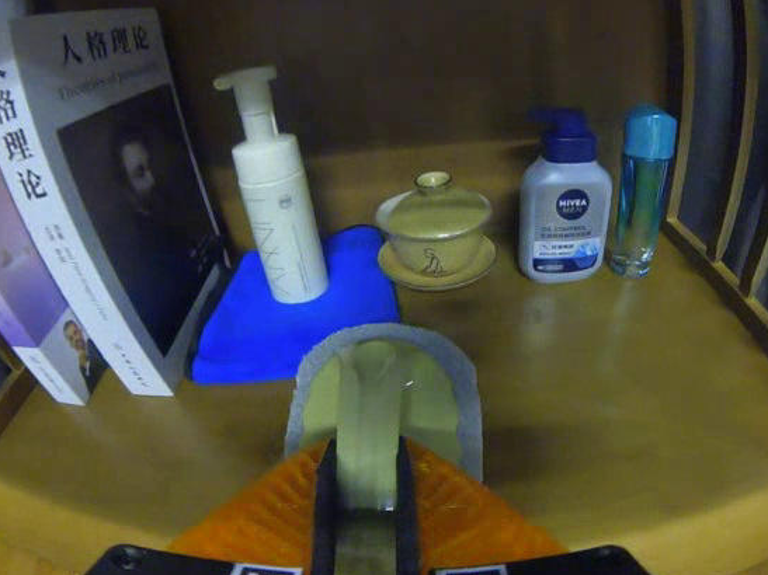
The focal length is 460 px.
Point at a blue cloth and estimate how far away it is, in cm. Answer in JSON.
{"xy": [257, 338], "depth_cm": 27.8}
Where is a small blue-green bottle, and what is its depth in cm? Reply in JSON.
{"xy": [650, 128], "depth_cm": 23.8}
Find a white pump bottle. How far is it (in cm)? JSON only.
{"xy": [270, 166], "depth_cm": 27.0}
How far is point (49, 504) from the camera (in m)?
0.19
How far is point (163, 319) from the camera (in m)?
0.28
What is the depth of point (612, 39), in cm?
29.0
